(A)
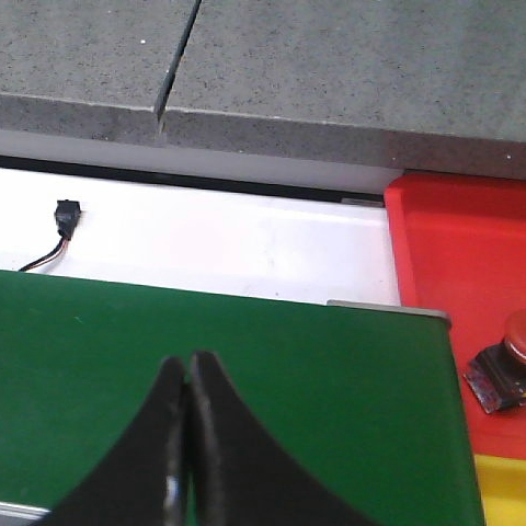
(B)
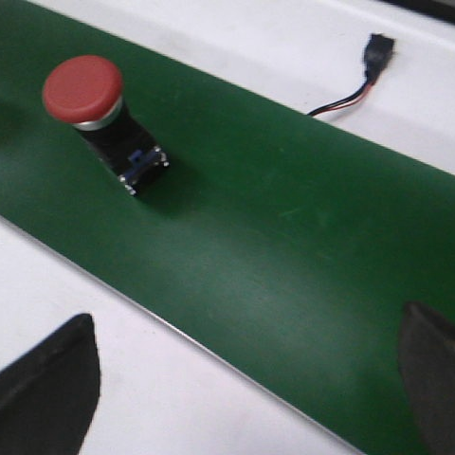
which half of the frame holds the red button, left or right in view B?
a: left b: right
a
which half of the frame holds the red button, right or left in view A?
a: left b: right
b
